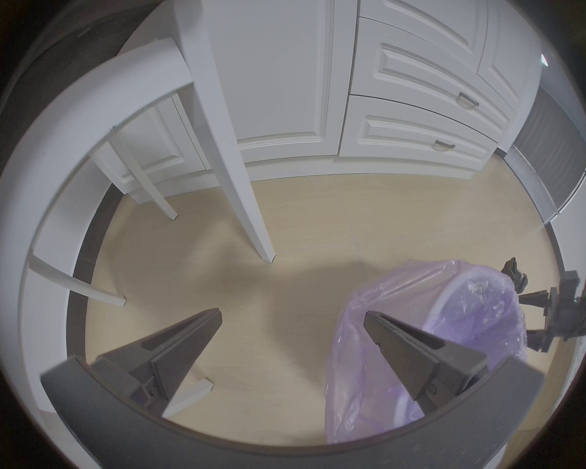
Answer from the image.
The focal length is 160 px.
Question: How far is point x=426, y=233 from where the picture was taken?
Answer: 0.390 metres

Question: What's the camera's distance to point x=201, y=138?
Answer: 0.111 metres

Question: Is the distance from the camera to point x=199, y=171 greater than the distance to point x=324, y=136?
Answer: Yes

Question: what depth is point x=259, y=109 at
Answer: 0.300 metres

Question: What is the distance between the camera and point x=320, y=194?
Answer: 0.474 metres

Question: How far does point x=421, y=205 lie from the point of view of this shot?
Answer: 0.443 metres

Question: Work out how far point x=426, y=233 is from point x=324, y=136.
Answer: 0.413 metres

